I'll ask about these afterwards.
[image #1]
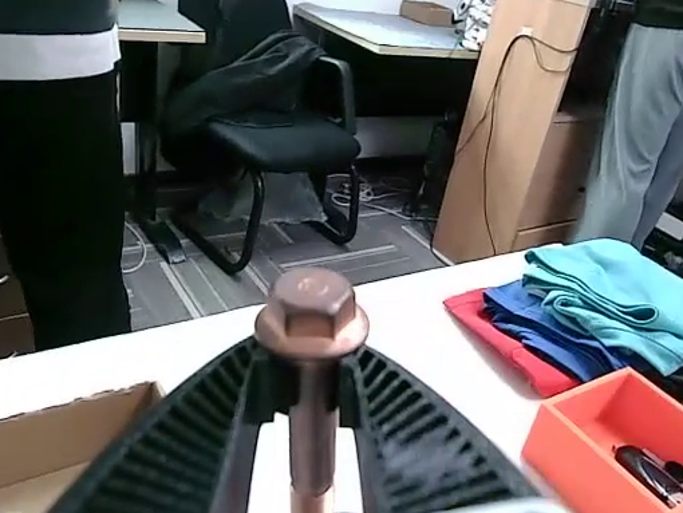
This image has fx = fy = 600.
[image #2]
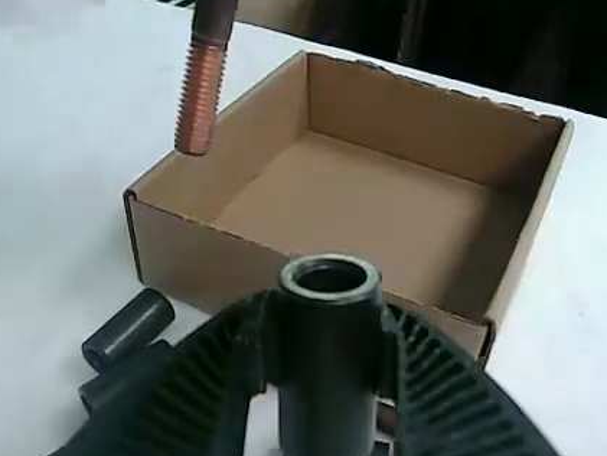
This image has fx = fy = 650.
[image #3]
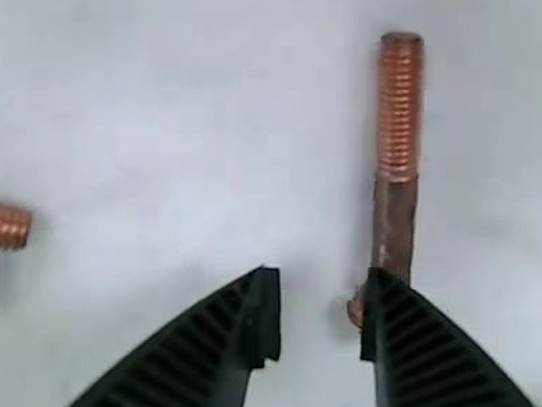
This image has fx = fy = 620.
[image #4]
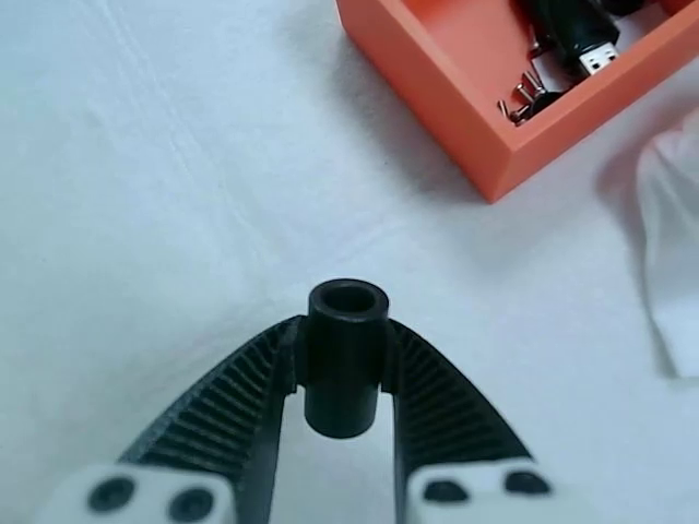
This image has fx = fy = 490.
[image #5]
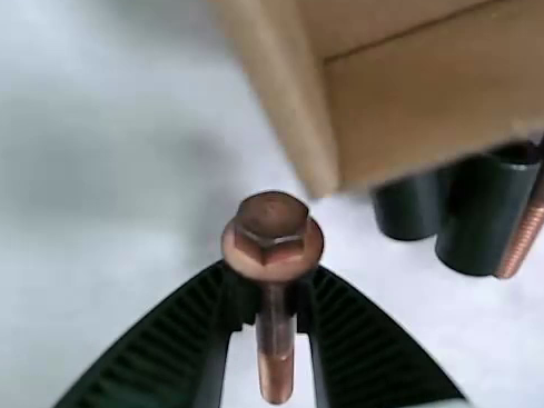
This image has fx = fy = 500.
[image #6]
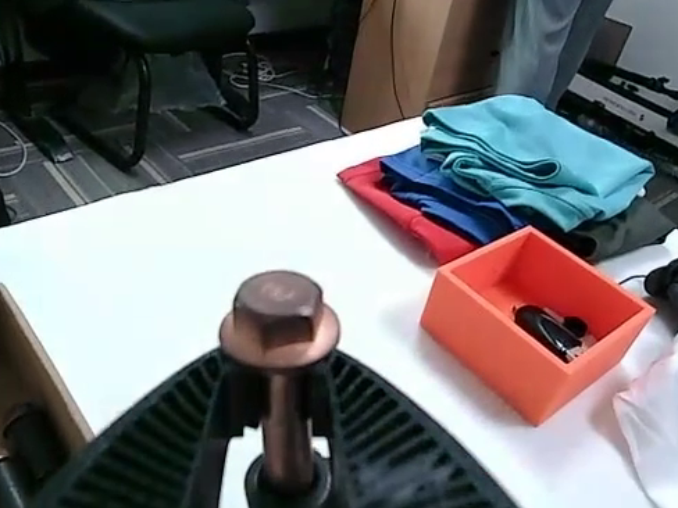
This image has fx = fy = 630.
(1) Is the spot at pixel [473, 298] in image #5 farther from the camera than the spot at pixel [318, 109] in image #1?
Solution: no
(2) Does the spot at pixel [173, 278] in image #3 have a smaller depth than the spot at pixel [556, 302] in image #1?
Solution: yes
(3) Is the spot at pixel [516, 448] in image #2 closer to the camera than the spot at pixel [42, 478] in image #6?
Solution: yes
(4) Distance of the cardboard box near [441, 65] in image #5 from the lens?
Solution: approximately 0.090 metres
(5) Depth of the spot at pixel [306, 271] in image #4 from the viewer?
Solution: approximately 0.195 metres
